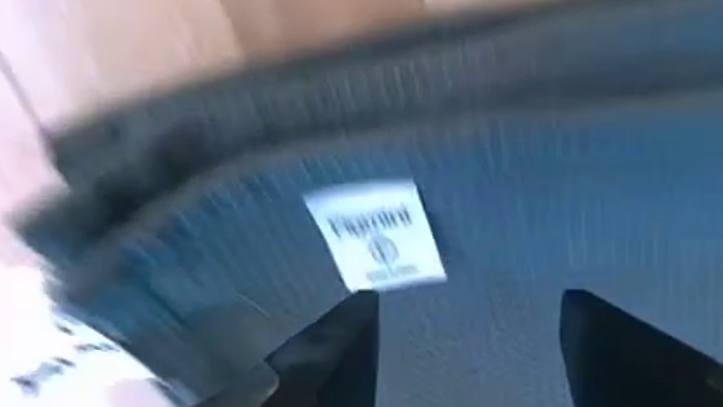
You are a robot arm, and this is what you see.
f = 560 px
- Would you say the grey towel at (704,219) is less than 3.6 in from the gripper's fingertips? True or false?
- true
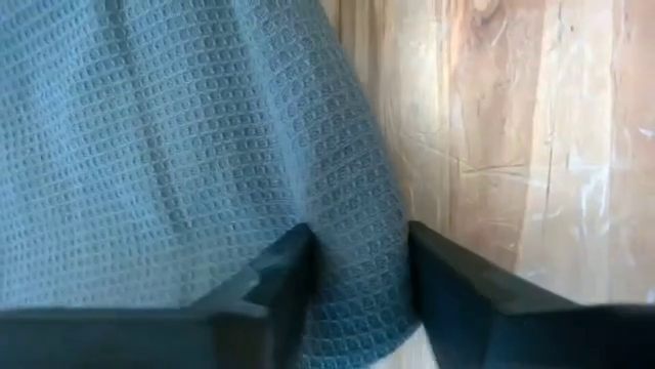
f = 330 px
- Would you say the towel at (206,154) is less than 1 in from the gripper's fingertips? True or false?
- false
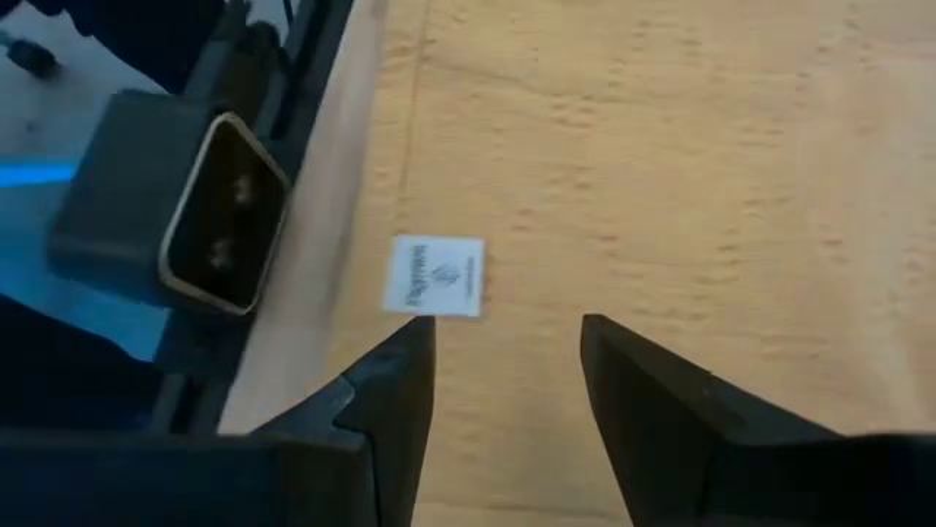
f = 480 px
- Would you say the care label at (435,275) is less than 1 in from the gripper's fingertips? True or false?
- false
